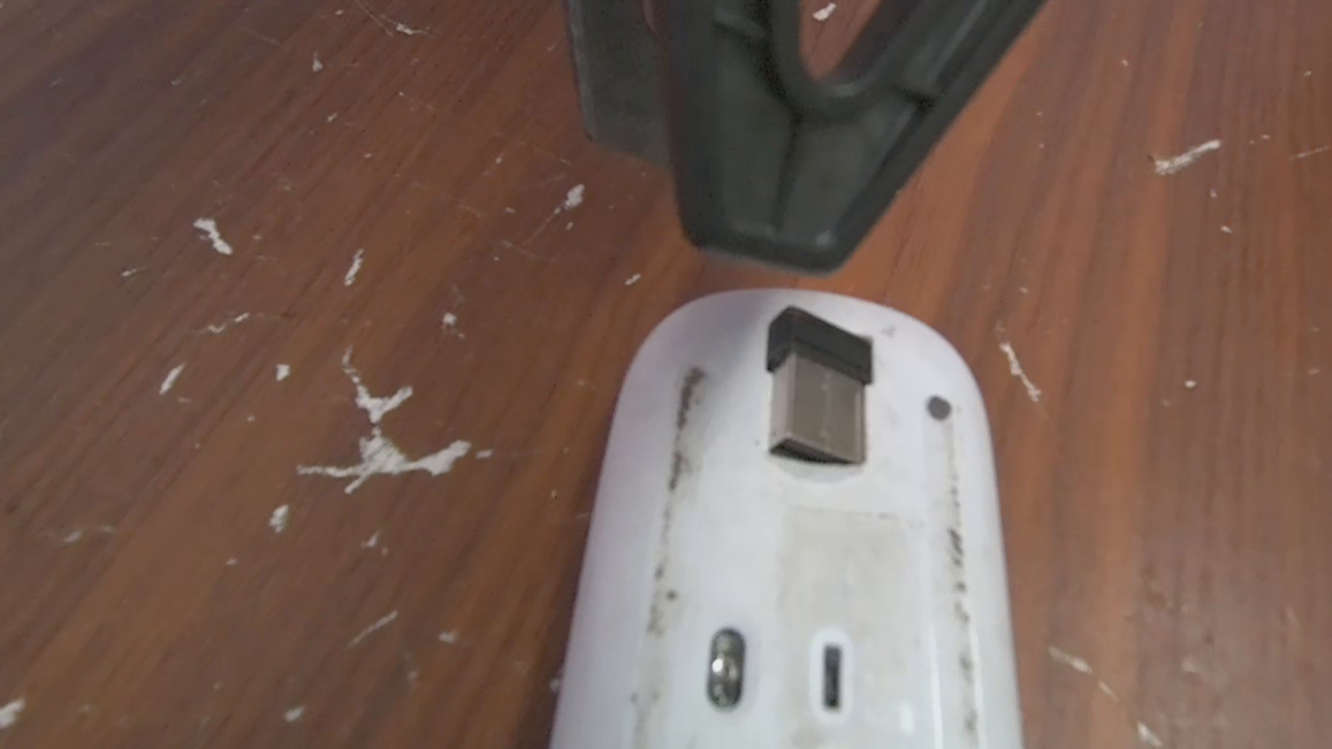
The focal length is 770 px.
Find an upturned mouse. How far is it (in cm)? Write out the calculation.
Position in the image: (790, 703)
Edges: (568, 648), (1012, 648)
Size in the image = 1012 − 568 = 444 px
True size ≈ 5.6 cm
Distance = focal length × true size / size in the image = 770 × 5.6 / 444 = 9.7 cm
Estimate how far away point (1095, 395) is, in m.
0.142
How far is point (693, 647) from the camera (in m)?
0.092
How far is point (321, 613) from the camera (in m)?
0.118
